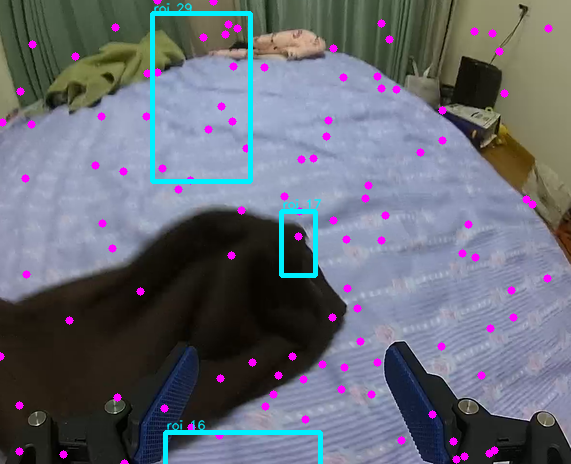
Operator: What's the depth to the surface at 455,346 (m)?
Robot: 0.247 meters.
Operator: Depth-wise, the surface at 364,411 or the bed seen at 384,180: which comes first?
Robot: The surface at 364,411.
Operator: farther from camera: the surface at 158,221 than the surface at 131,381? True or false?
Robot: True.
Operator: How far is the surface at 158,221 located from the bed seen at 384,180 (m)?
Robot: 0.319 meters.
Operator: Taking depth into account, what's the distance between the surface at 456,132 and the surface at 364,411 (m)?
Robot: 0.647 meters.
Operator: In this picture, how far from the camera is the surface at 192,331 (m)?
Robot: 0.222 meters.
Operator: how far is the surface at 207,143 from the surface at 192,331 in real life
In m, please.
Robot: 0.351 meters.
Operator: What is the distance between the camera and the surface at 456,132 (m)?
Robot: 0.602 meters.
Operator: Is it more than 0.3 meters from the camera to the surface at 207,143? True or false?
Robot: True.
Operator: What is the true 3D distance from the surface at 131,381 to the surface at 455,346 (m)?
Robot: 0.301 meters.
